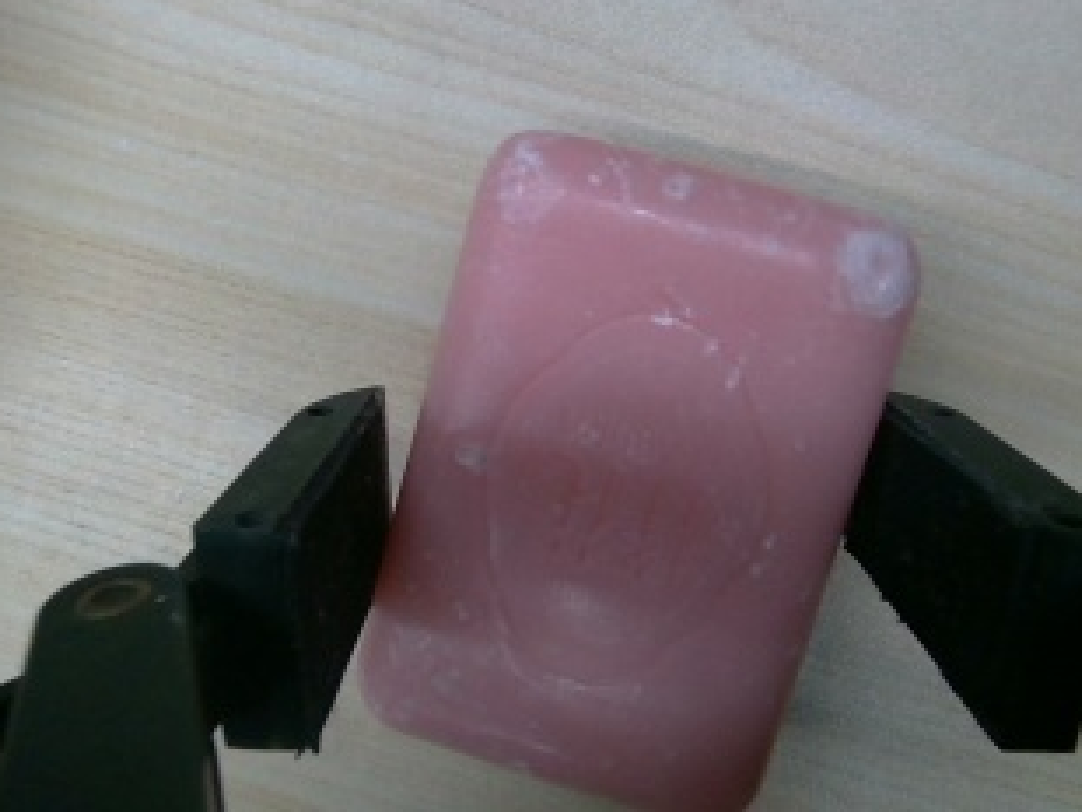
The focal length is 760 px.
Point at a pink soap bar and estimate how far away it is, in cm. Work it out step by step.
Pixel: (684, 299)
Opposite edges: (422, 416), (840, 535)
Span in the image = √((840 - 422)² + (535 - 416)²) = 435 px
Real span ≈ 4.5 cm
Depth = focal length × real span / span in the image = 760 × 4.5 / 435 = 7.9 cm
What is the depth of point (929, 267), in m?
0.109
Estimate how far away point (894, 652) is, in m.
0.115
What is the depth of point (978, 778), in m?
0.115
